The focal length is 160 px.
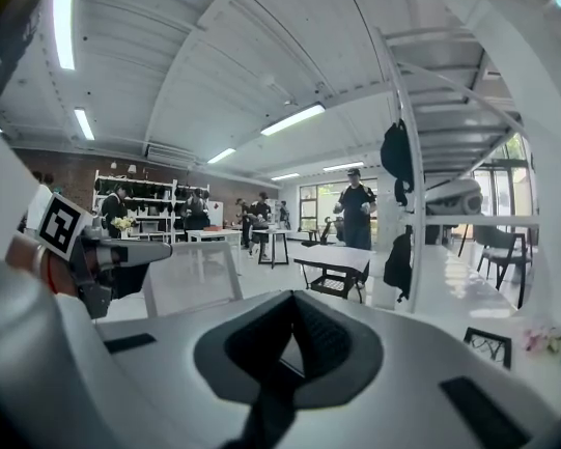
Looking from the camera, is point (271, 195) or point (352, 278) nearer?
point (352, 278)

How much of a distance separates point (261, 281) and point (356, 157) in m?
3.778

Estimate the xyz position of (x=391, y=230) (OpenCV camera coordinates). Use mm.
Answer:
(3304, 233, 3999)

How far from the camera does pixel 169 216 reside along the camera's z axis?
3.767 meters

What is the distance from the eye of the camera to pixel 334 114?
2.329 metres

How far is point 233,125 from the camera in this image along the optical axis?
284.2 centimetres

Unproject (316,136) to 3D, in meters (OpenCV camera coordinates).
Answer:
(0.801, -2.009, 3.156)

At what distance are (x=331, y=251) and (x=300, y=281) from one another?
1.192 meters

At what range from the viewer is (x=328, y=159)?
155.05 inches

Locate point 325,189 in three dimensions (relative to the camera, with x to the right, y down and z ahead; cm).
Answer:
(139.6, -110.6, 467.1)

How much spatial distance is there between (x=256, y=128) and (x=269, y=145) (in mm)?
808

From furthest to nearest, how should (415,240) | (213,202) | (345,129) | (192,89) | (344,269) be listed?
(213,202)
(345,129)
(192,89)
(344,269)
(415,240)

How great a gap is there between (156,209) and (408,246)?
15.859 feet

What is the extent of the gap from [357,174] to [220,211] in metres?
4.162

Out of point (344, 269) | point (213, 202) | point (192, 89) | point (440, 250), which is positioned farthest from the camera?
point (213, 202)

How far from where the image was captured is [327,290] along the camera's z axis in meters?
1.433

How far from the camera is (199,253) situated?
0.754 m

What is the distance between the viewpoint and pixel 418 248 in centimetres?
39.6

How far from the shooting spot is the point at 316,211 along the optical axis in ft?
16.055

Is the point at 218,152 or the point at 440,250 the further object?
the point at 218,152

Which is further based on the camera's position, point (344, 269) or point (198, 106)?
point (198, 106)

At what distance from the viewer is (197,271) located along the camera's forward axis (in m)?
0.721

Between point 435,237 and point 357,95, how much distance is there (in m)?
2.400
